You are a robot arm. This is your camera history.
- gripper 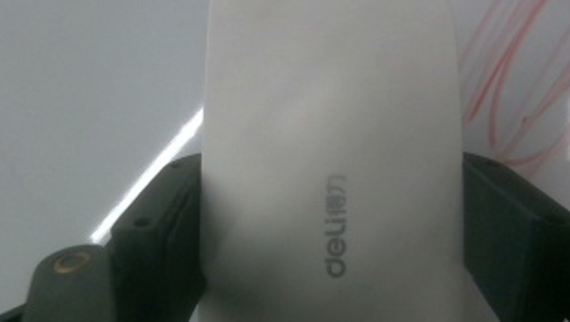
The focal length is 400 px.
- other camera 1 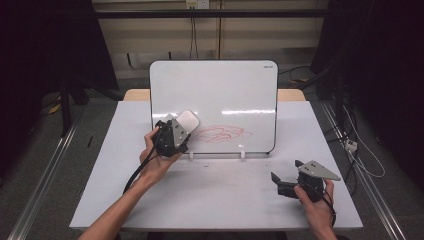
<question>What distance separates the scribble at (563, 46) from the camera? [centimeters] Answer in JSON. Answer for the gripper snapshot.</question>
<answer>{"value_cm": 12}</answer>
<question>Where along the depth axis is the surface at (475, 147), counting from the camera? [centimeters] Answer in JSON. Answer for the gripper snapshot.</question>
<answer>{"value_cm": 12}</answer>
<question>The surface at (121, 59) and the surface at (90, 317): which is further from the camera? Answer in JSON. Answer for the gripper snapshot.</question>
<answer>{"value": "surface at (121, 59)"}</answer>
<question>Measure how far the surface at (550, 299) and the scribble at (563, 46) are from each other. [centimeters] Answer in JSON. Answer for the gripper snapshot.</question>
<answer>{"value_cm": 9}</answer>
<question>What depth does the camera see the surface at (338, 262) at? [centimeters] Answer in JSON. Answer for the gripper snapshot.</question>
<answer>{"value_cm": 9}</answer>
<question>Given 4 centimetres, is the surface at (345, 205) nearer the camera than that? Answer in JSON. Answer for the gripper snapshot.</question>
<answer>{"value": false}</answer>
